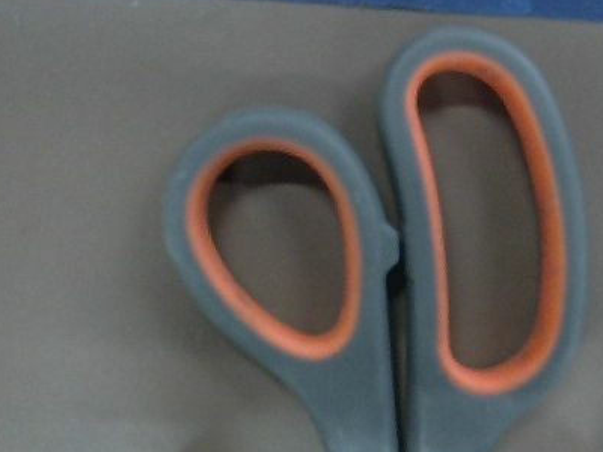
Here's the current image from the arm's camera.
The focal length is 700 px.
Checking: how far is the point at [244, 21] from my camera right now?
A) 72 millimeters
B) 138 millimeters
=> B) 138 millimeters
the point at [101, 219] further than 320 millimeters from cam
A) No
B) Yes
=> A) No
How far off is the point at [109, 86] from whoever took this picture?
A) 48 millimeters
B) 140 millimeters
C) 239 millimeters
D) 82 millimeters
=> B) 140 millimeters
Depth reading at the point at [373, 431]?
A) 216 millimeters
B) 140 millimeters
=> B) 140 millimeters
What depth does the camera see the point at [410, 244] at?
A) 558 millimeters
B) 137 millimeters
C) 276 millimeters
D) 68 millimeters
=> B) 137 millimeters
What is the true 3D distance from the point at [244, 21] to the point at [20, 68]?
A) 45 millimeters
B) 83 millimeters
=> A) 45 millimeters
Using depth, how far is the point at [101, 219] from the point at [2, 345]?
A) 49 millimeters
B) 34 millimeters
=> B) 34 millimeters
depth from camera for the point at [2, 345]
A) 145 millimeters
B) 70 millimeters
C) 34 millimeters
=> A) 145 millimeters
